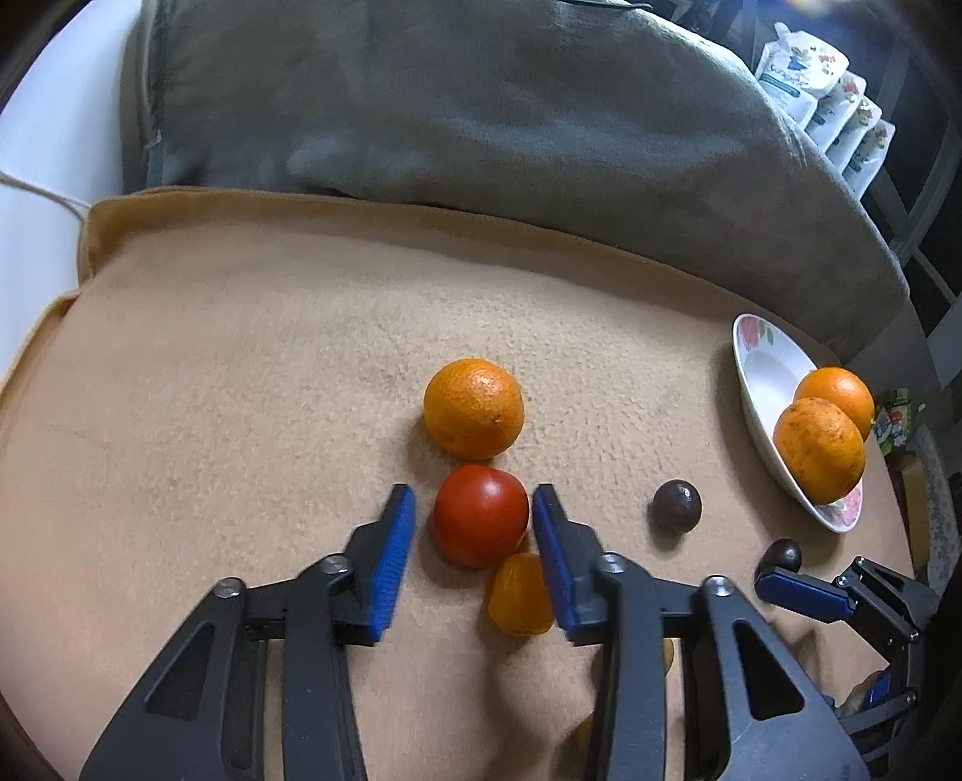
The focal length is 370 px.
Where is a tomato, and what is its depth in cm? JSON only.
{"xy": [480, 515], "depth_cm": 10.4}
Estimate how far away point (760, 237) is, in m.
0.202
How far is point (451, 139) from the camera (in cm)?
15.9
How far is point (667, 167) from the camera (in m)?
0.165
